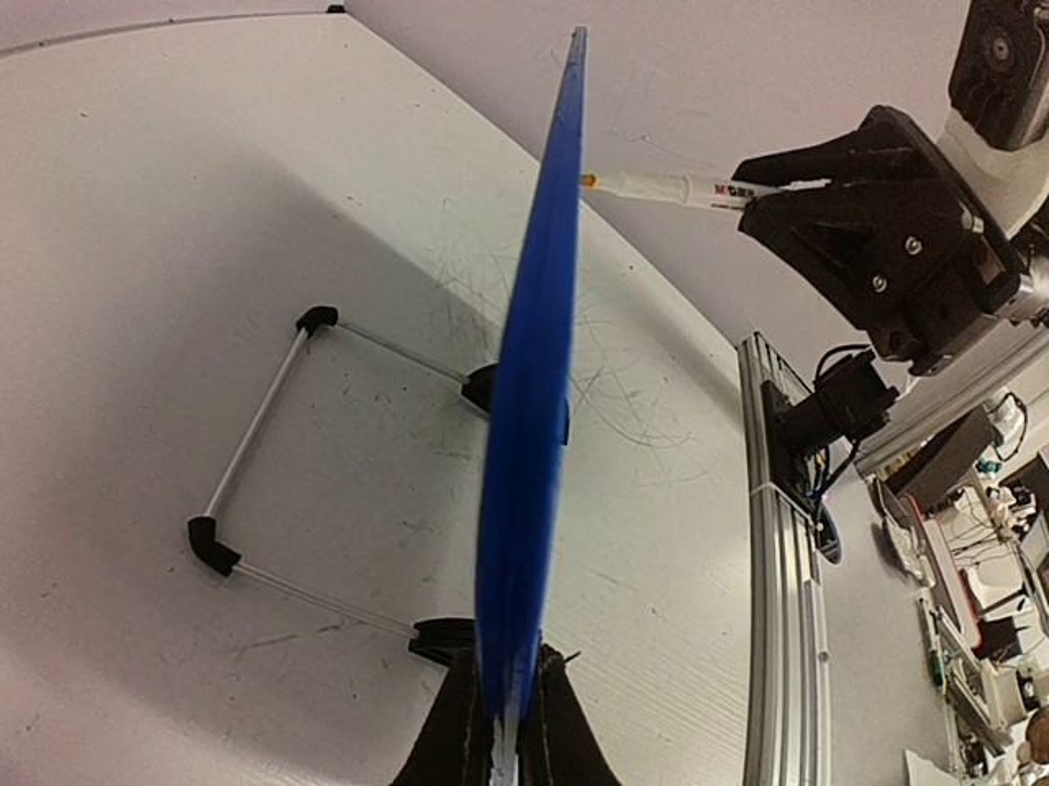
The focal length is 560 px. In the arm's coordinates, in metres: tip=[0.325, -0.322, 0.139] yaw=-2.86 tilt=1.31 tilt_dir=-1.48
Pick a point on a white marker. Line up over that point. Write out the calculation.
White marker: at (679, 189)
Where the gripper would land: (301, 734)
Offset right in the picture: about 0.020 m
Offset up in the picture: about 0.121 m
Picture right, in the arm's axes = (cos(yaw), sin(yaw)) = (cos(-2.86), sin(-2.86)) = (-0.961, -0.278)
Picture up, in the arm's axes = (-sin(yaw), cos(yaw)) = (0.278, -0.961)
Move = offset right * picture right + offset up * picture up = 0.020 * (-0.961, -0.278) + 0.121 * (0.278, -0.961) = (0.014, -0.122) m
Target = tip + move = (0.325, -0.322) + (0.014, -0.122) = (0.339, -0.444) m
Distance to move = sqrt(0.014^2 + (-0.122)^2) = 0.123 m
Lined up to begin with (within 0.02 m)? 0.123 >= 0.02, so no
